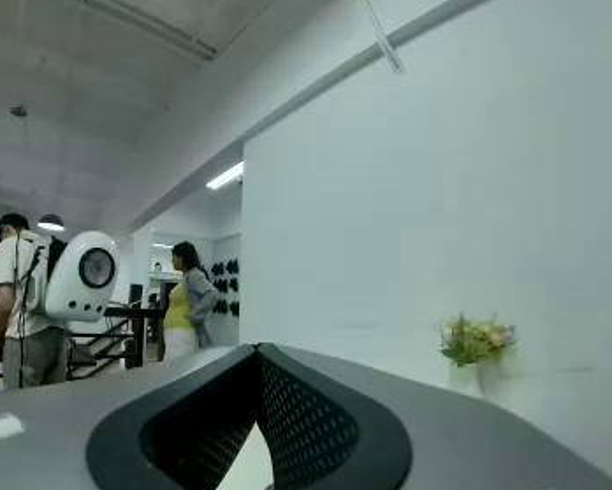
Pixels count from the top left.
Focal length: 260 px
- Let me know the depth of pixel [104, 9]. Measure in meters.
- 1.229m.
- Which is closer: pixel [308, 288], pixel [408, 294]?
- Pixel [408, 294].
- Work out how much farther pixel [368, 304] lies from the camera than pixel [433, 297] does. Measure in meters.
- 0.137m.
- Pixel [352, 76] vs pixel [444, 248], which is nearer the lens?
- Pixel [444, 248].
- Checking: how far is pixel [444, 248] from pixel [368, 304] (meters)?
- 0.310m.
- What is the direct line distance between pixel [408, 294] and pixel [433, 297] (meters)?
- 0.079m.
